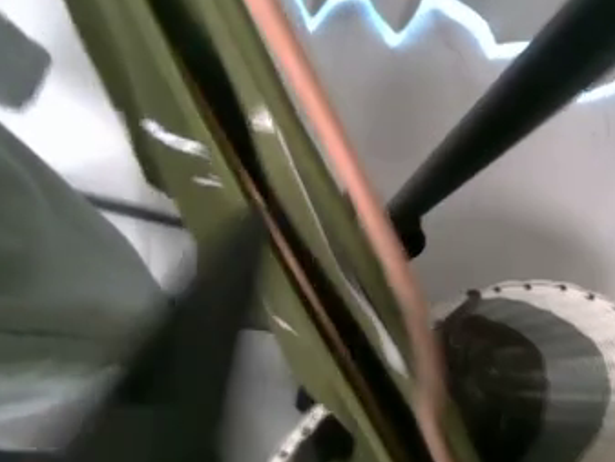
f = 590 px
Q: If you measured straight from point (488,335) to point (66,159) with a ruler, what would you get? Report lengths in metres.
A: 0.799 metres or so.
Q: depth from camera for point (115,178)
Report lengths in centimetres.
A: 112.2 centimetres or so.
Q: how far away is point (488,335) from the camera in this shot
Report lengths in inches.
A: The depth is 38.6 inches.
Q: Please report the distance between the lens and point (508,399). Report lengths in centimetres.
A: About 101.3 centimetres.
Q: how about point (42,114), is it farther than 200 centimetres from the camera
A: no
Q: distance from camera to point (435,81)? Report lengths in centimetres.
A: About 119.1 centimetres from the camera.
